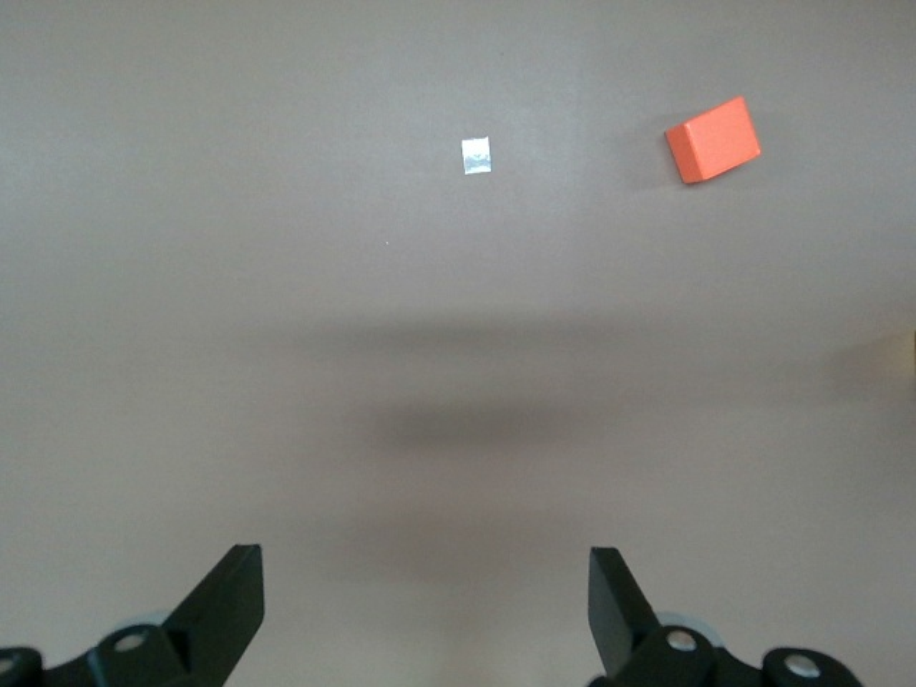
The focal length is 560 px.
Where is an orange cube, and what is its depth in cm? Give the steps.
Position in the image: (713, 142)
Opposite edges: (701, 113), (727, 169)
Apparent size = √((727 − 701)² + (169 − 113)²) = 62 px
Real size ≈ 4.9 cm
Depth = focal length × real size ÷ apparent size = 560 × 4.9 ÷ 62 = 44.3 cm
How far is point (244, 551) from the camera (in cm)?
14.2
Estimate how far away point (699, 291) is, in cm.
51.8
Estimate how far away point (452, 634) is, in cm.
60.9
